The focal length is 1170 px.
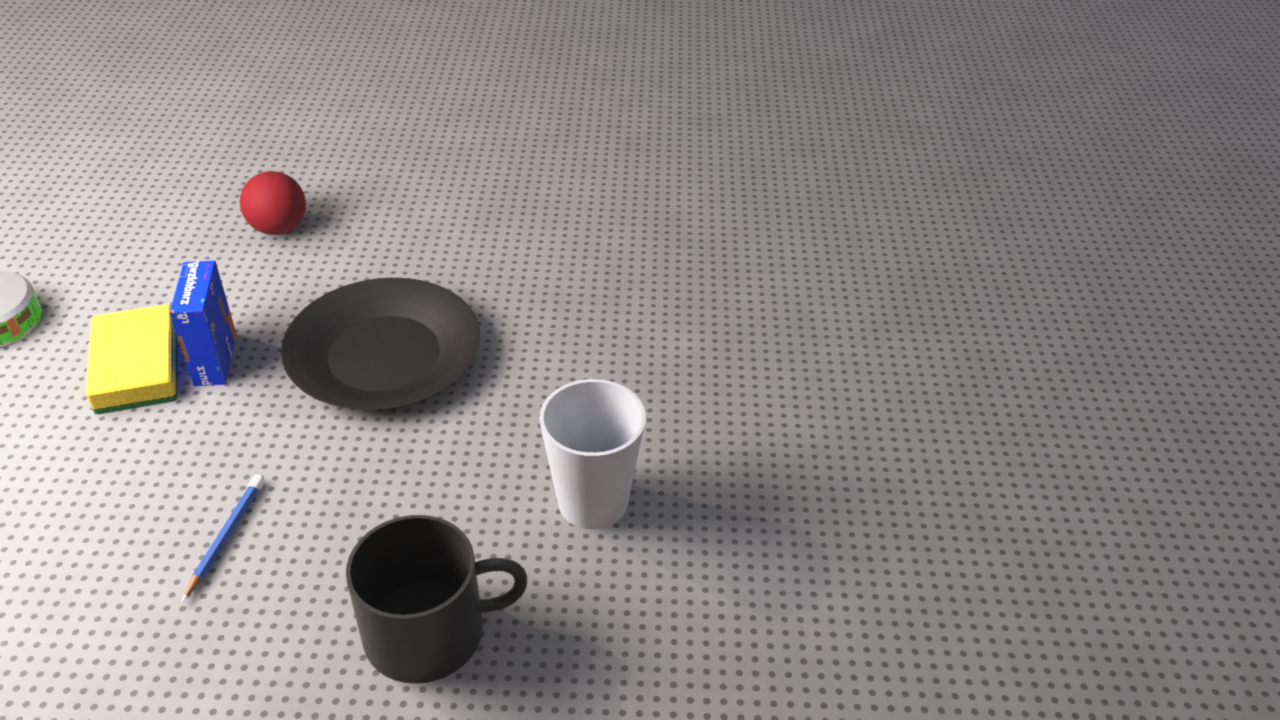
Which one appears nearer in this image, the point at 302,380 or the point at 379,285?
the point at 302,380

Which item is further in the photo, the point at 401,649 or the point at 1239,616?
the point at 1239,616

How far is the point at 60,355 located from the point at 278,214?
24.8cm

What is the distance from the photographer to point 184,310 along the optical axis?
1.010 meters

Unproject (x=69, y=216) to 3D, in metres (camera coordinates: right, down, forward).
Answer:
(-0.613, -0.154, 1.253)

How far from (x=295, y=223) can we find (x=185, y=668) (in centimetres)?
51.7

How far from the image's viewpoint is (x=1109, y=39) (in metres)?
1.600

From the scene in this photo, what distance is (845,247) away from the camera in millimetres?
1247

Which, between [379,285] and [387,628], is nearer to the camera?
[387,628]

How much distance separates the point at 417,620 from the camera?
2.629 ft

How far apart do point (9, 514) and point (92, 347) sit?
176 mm

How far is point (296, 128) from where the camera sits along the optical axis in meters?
1.389

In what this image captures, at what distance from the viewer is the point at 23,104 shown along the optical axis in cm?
141.3

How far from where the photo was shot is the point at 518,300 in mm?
1170

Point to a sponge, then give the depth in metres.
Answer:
[132, 360], 1.055 metres

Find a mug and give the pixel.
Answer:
(419, 582)

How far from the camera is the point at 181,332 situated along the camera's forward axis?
3.363 ft

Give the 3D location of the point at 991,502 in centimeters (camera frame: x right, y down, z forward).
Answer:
(30.0, 12.1, 99.3)

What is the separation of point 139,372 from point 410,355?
0.784ft
